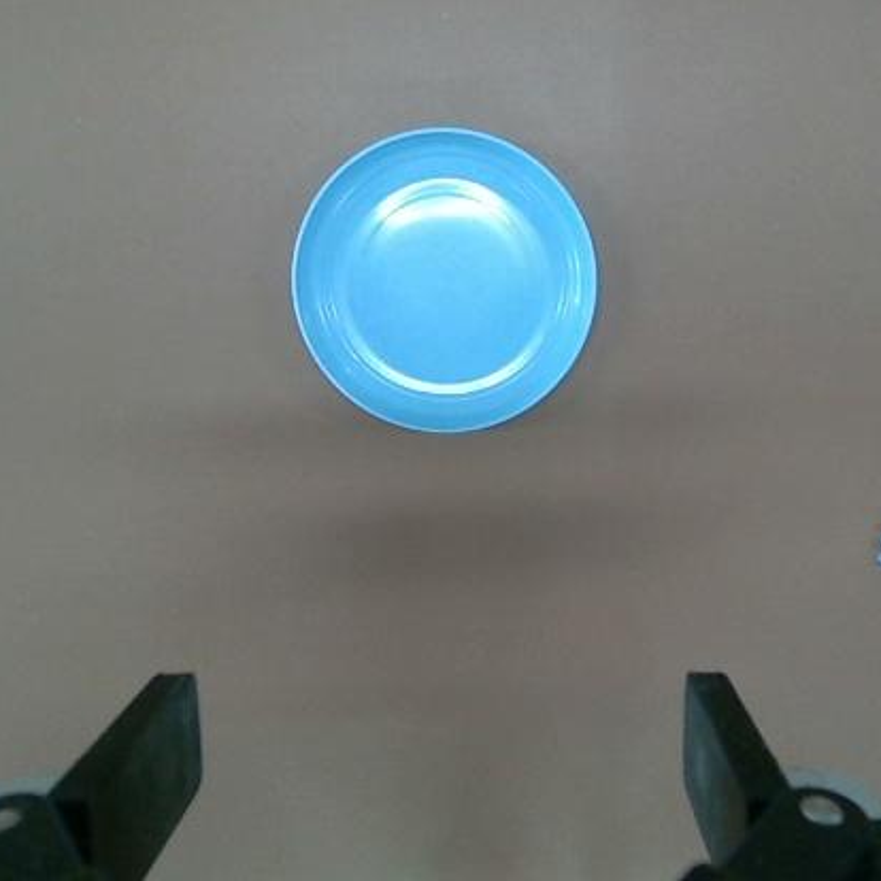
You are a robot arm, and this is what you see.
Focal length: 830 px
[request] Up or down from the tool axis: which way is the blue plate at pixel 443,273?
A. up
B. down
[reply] A
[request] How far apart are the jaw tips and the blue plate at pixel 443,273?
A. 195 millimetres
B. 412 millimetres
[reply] B
